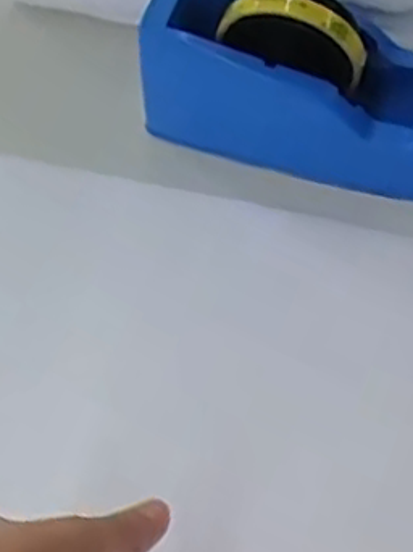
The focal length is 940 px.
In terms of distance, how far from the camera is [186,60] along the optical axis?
0.512 metres

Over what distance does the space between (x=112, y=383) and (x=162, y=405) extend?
31mm

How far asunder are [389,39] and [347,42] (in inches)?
1.78

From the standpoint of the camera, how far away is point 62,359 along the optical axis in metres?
0.538

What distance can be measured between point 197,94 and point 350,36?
9.6cm

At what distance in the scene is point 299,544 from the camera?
18.37 inches

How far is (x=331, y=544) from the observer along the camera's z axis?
0.466 meters

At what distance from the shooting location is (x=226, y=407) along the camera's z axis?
508 millimetres

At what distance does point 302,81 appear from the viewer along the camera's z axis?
488mm

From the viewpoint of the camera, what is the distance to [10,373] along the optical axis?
21.40 inches

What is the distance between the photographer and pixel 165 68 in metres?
0.525

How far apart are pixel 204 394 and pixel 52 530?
176 millimetres

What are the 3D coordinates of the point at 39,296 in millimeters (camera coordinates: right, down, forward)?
(-94, 11, 548)

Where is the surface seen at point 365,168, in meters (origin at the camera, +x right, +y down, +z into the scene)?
(0.089, -0.060, 0.518)

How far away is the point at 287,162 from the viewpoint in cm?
54.0

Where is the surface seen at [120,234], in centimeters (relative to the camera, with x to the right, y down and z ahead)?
(-4.9, -2.4, 54.4)
